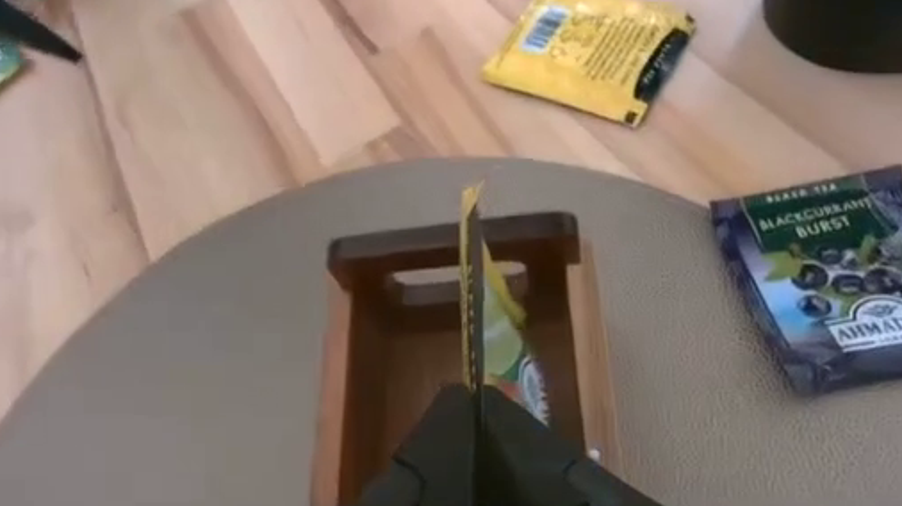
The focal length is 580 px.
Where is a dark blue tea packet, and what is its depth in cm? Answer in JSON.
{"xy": [865, 296], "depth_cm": 18.0}
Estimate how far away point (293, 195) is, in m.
0.265
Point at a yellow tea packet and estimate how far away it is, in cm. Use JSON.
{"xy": [594, 43], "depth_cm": 25.3}
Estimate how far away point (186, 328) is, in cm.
24.7
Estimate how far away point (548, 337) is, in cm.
16.1
